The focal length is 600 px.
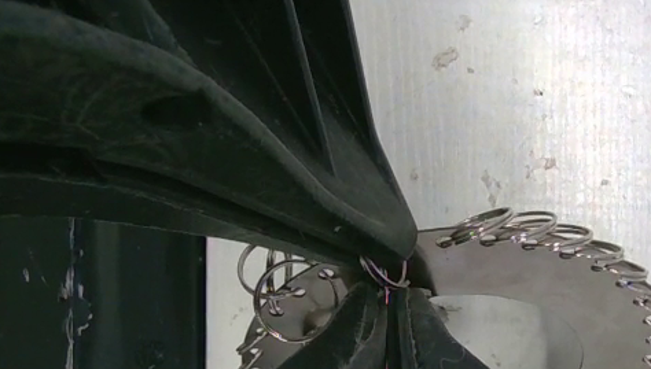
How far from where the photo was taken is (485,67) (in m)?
0.25

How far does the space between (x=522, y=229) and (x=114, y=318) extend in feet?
0.68

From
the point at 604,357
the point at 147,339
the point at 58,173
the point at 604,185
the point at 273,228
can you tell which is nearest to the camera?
the point at 58,173

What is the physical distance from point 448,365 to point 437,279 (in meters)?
0.07

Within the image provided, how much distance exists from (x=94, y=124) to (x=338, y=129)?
0.206ft

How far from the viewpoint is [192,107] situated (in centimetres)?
7.9

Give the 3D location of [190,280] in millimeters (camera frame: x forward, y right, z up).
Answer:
(279, -61, -44)

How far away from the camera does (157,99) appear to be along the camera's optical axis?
0.07 metres

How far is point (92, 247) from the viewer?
0.961 ft

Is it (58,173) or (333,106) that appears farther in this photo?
(333,106)

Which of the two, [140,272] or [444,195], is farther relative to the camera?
[140,272]

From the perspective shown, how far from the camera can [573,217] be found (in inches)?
9.24

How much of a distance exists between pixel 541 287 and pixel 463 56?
0.12 m

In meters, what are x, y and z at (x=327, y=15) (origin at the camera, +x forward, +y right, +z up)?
(0.126, 0.001, 0.035)

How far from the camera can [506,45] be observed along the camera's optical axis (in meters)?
0.25

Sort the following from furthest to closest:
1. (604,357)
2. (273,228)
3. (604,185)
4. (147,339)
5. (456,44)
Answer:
(147,339) → (456,44) → (604,185) → (604,357) → (273,228)

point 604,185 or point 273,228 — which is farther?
point 604,185

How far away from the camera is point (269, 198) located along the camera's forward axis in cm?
10.3

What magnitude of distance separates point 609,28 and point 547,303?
0.439 feet

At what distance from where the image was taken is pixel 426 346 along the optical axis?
9.6 centimetres

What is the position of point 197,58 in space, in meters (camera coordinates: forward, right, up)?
(0.097, -0.019, 0.019)

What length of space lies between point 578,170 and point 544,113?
0.091 ft

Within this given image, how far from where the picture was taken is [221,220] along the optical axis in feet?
0.36
